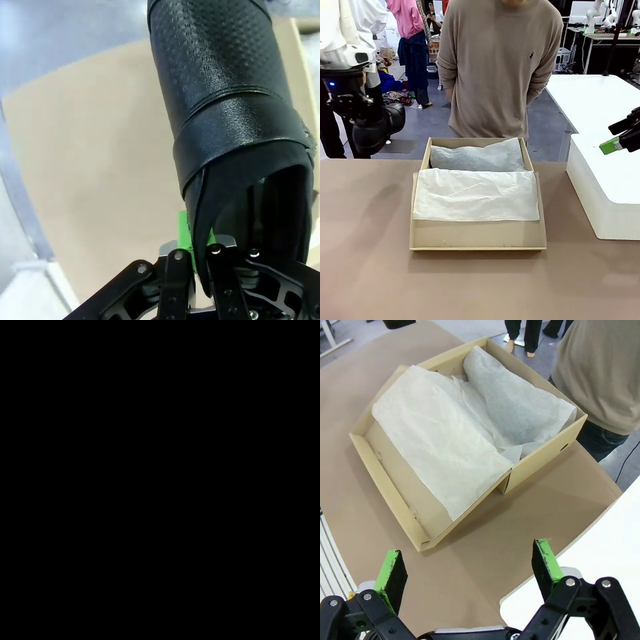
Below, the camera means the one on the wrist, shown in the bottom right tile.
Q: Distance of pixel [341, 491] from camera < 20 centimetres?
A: No.
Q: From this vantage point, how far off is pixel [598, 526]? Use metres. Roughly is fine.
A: 0.32
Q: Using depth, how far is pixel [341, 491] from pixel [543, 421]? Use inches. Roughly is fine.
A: 19
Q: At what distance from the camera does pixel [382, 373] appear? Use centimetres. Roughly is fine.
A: 70
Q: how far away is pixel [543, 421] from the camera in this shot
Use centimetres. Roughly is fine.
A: 44
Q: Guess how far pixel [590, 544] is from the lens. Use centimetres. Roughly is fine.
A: 31
